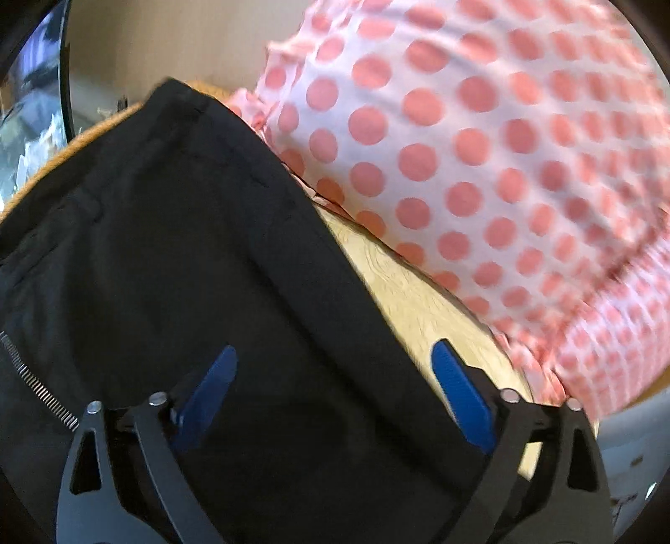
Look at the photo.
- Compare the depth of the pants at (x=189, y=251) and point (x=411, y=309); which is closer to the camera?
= pants at (x=189, y=251)
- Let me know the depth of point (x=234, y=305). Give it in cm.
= 15.3
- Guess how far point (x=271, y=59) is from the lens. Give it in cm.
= 17.8
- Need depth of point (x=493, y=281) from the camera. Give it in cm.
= 19.2
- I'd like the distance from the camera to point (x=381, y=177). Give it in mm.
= 172
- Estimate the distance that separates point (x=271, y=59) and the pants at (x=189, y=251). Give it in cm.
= 19.6
